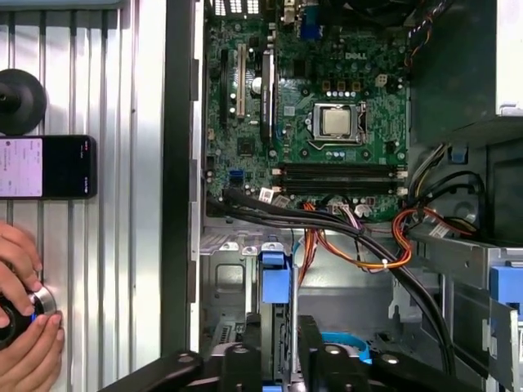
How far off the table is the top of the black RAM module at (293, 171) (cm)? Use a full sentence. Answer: The top of the black RAM module at (293, 171) is 2.4 cm above the table.
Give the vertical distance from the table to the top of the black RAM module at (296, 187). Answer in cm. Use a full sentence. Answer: Measured up from the table, the highest point of the black RAM module at (296, 187) is at 2.2 cm.
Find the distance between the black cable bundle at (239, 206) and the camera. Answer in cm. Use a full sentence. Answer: Along the camera's viewing axis, the black cable bundle at (239, 206) is 34.4 cm out.
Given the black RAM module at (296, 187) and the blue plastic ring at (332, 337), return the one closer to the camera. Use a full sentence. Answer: In the depth comparison of the black RAM module at (296, 187) and the blue plastic ring at (332, 337), the closer one is the blue plastic ring.
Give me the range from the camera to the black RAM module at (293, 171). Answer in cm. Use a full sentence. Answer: The black RAM module at (293, 171) sits 38.7 cm from the camera.
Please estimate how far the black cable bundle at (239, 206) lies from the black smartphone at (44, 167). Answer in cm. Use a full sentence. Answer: In the real scene, the black cable bundle at (239, 206) and the black smartphone at (44, 167) are separated by 25.4 cm, point to point.
